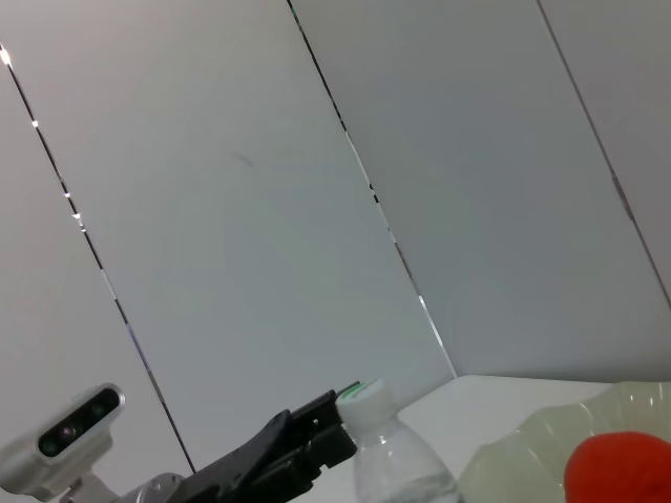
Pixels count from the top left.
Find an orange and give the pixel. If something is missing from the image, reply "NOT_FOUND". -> <619, 473>
